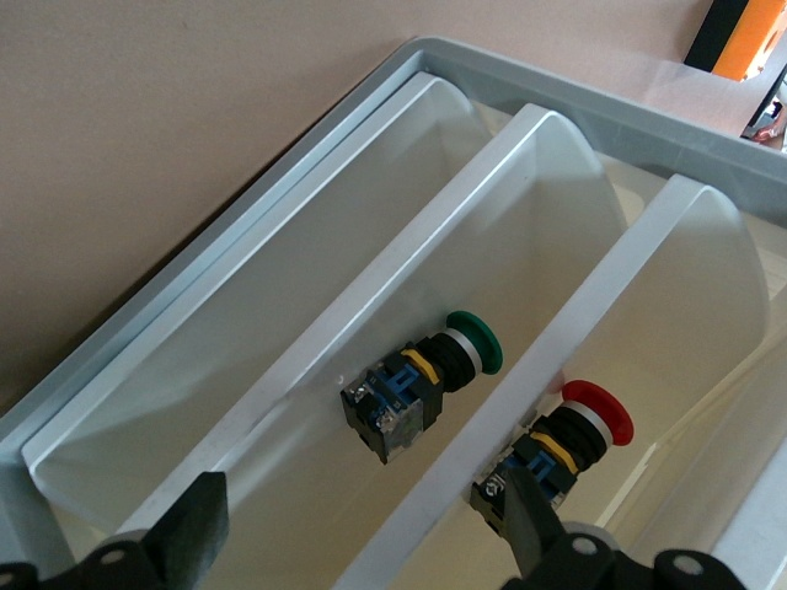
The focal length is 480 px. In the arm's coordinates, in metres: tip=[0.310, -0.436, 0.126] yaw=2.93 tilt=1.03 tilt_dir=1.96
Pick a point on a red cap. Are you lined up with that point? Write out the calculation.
Red cap: at (583, 392)
Spot straight below the gripper: (367, 480)
Gap right in the image ≈ 0.104 m
Gap up in the image ≈ -0.030 m, ignoring height (the point only appears above the landing spot because of the viewpoint)
Image right, in the arm's axes = (cos(yaw), sin(yaw)) = (cos(2.93), sin(2.93)) = (-0.978, 0.210)
Image up, in the arm's axes = (-sin(yaw), cos(yaw)) = (-0.210, -0.978)
Move = gap right × image right + gap up × image up = 0.104 × (-0.978, 0.210) + (-0.030) × (-0.210, -0.978) = (-0.095, 0.051) m
Target = tip + move = (0.310, -0.436) + (-0.095, 0.051) = (0.215, -0.385) m
Length of the move = √((-0.095)² + 0.051²) = 0.108 m
Lined up (within 0.02 m)? 0.108 ≥ 0.02, so no
